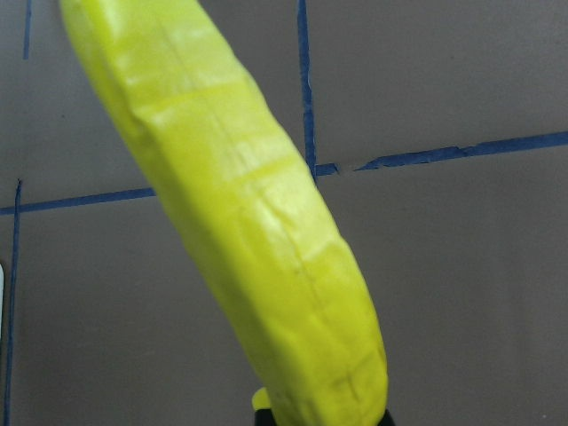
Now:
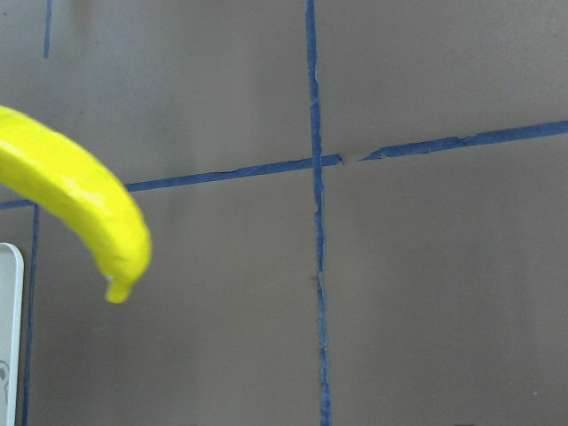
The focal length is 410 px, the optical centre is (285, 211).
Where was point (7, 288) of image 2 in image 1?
out of view
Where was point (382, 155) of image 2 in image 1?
[380, 165]
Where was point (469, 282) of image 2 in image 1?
[470, 299]
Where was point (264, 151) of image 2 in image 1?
hidden
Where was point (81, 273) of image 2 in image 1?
[64, 286]
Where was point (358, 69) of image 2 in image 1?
[354, 75]
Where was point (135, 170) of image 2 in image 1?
[120, 178]
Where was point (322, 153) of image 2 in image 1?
[316, 162]
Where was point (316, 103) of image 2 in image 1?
[309, 110]
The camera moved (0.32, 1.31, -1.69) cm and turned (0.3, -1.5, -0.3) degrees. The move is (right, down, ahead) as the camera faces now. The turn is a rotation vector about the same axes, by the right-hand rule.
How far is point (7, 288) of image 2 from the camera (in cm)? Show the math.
In image 1: out of view, so can't triangulate
Depth by eye ~ 55.4 cm
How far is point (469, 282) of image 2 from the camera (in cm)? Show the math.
In image 1: (470, 299)
Lens distortion: small
Corrected for the turn = (470, 299) rotated by (-0.3, 1.5, 0.3) degrees = (483, 303)
Disparity in y = 303 - 282 = 21 px
Pixels from centre = 303 - 211 = 92 px
Depth = (focal length * move down - pixels from centre * move ahead) / disparity = (410 * 1.31 - 92 * (-1.69)) / 21 = (537.1 - (-155.48)) / 21 = 692.58 / 21 = 33.0 cm
